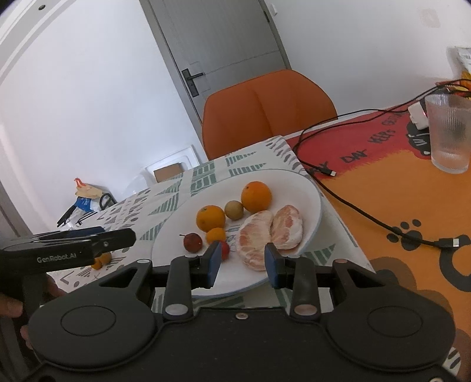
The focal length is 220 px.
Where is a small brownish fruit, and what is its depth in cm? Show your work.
Pixel: (234, 209)
Edges: (234, 200), (234, 221)
Size in the image = 221 - 200 = 21 px
True size ≈ 2.7 cm
Distance from the camera = focal length * true size / size in the image = 220 * 2.7 / 21 = 28.3 cm
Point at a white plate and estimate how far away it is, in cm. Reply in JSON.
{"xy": [312, 203], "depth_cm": 21.9}
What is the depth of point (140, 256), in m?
0.307
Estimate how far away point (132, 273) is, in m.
0.079
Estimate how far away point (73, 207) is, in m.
1.696
